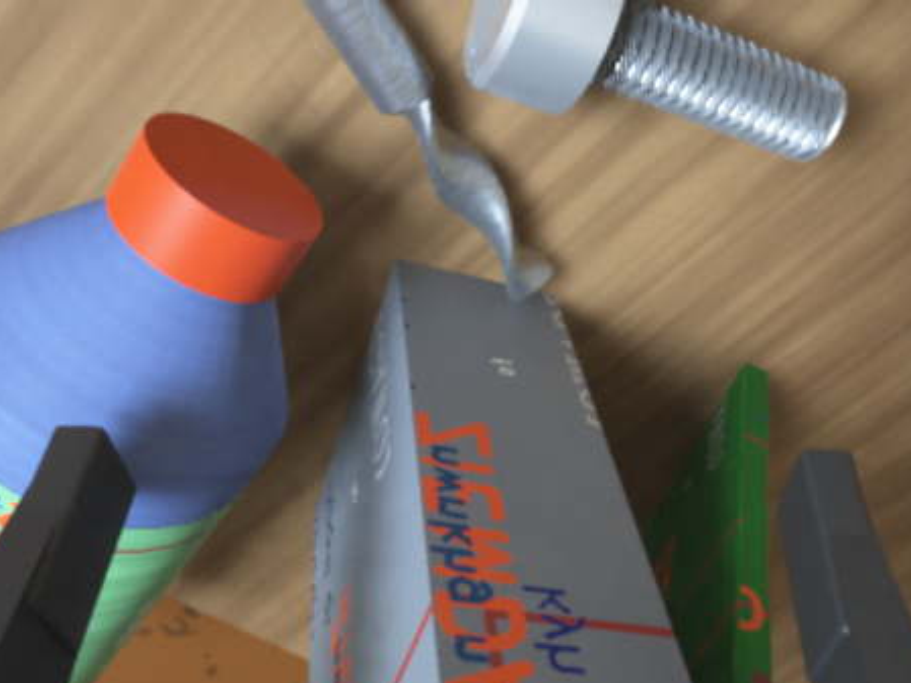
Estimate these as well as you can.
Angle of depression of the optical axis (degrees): 55
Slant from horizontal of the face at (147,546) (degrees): 31
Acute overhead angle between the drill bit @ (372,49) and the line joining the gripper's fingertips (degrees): 60
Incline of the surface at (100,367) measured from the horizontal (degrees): 37
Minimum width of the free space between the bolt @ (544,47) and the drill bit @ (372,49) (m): 0.007
